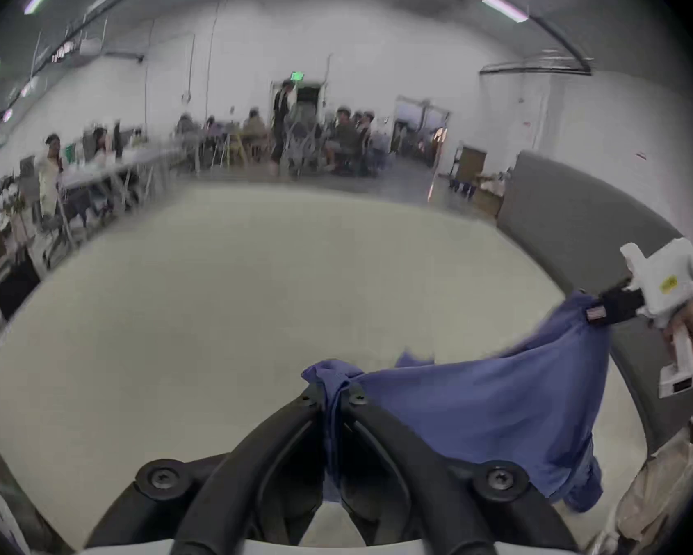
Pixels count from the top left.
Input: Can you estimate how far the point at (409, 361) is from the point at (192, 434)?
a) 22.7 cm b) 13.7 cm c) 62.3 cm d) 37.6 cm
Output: d)
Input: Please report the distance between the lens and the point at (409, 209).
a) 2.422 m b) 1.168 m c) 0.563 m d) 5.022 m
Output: b)
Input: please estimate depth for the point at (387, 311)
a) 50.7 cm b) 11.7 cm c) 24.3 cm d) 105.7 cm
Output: a)
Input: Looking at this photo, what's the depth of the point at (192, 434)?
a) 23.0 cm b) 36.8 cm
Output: a)
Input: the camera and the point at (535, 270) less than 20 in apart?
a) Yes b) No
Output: b)
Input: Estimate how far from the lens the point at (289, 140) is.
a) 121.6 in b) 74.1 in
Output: a)
